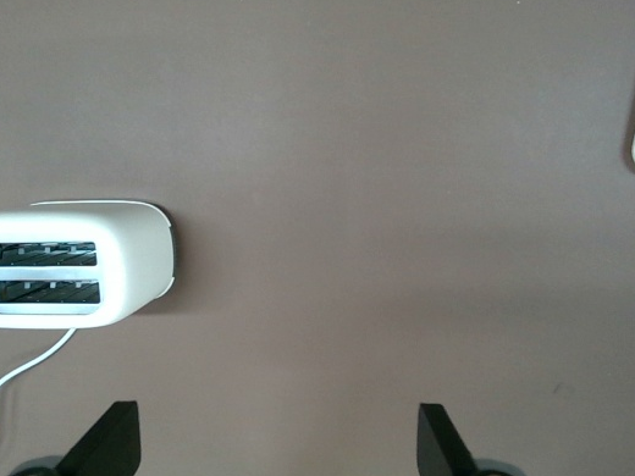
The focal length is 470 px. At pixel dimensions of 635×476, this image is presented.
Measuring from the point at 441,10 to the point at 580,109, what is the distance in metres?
0.217

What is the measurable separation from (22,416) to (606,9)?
98.1 centimetres

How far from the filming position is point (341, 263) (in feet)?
2.127

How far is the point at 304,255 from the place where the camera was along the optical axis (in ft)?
2.127

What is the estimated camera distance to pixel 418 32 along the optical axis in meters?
0.604

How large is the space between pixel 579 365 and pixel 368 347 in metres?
0.295

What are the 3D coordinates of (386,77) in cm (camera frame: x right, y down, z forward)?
(8.8, -20.5, 61.3)

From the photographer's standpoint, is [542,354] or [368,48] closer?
[368,48]

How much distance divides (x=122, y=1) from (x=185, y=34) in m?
0.091

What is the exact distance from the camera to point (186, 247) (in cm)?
65.2

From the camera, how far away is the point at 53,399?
2.267 ft

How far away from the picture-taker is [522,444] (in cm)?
67.5

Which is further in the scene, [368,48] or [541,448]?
[541,448]

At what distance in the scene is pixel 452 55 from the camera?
0.607m

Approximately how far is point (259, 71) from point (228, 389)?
1.459 ft

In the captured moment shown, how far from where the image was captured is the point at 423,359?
26.11 inches

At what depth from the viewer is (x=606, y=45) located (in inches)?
23.57

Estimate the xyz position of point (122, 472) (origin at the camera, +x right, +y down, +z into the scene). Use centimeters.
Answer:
(-5.6, 6.8, 13.3)

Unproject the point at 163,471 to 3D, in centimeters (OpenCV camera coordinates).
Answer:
(-23.6, 35.7, 70.2)

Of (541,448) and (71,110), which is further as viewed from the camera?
(541,448)

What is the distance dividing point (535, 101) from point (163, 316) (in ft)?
1.893
